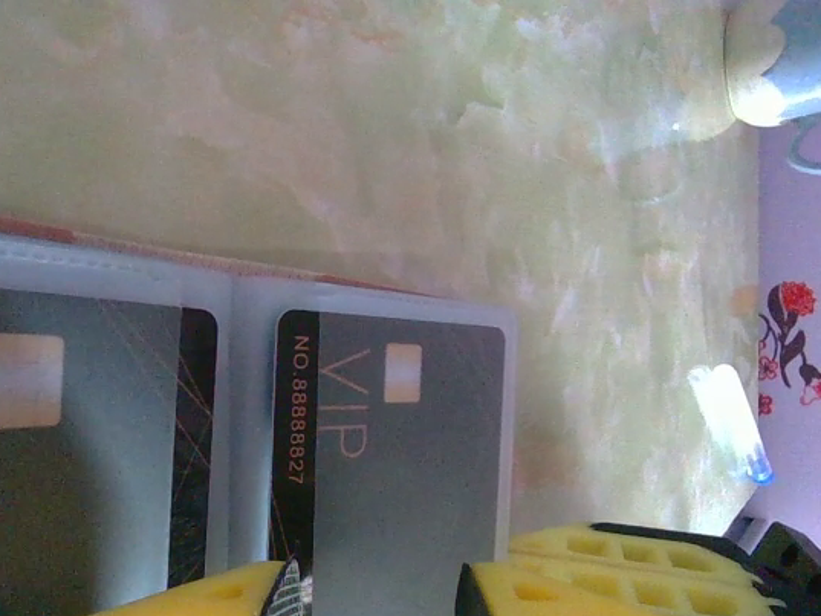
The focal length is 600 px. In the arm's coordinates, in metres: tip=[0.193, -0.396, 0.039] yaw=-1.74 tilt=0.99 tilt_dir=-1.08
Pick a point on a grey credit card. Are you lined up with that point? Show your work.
Grey credit card: at (387, 404)
Where the gripper would land if it went straight down: (329, 541)
Offset right in the image ≈ 0.012 m
Offset up in the image ≈ 0.023 m
Image right, in the arm's axes = (cos(yaw), sin(yaw)) = (cos(-1.74), sin(-1.74)) = (-0.168, -0.986)
Image up, in the arm's axes = (-sin(yaw), cos(yaw)) = (0.986, -0.168)
Move = offset right × image right + offset up × image up = 0.012 × (-0.168, -0.986) + 0.023 × (0.986, -0.168) = (0.021, -0.016) m
Target = tip + move = (0.193, -0.396) + (0.021, -0.016) = (0.214, -0.412) m
Length of the move = √(0.021² + (-0.016)²) = 0.026 m
Lined up (within 0.02 m)? 0.026 ≥ 0.02, so no
